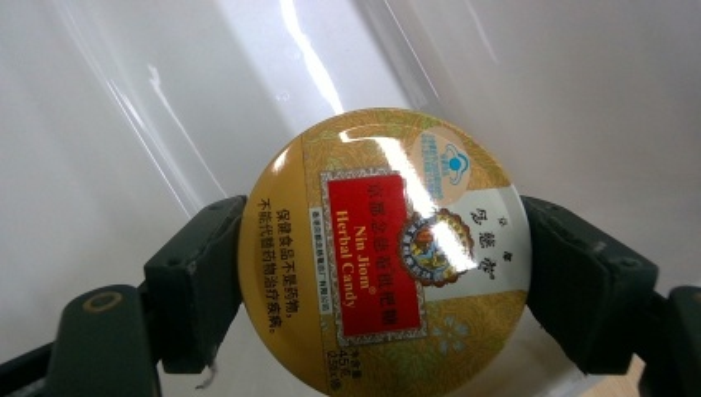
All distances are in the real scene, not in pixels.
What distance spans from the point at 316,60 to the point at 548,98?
0.14 metres

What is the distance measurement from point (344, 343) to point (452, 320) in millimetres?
23

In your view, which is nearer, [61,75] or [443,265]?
[443,265]

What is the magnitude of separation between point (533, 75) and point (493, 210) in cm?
16.8

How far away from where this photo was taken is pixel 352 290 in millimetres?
74

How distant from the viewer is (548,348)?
0.21 metres

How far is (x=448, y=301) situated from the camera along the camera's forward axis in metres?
0.07

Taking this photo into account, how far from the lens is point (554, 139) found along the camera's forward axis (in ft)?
0.69

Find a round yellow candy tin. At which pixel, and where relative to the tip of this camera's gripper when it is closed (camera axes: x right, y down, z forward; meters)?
[384, 252], offset (-0.002, 0.005, -0.038)

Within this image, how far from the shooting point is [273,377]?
194mm

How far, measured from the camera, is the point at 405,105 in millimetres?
199

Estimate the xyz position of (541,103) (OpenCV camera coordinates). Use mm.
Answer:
(112, -55, 208)

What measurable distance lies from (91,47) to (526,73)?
9.19 inches

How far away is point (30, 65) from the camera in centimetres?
17.5

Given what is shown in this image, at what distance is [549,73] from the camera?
209mm

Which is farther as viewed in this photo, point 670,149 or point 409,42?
point 670,149

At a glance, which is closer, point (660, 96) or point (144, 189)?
point (144, 189)

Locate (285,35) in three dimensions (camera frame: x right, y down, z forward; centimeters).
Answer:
(-3.4, -8.6, 19.0)
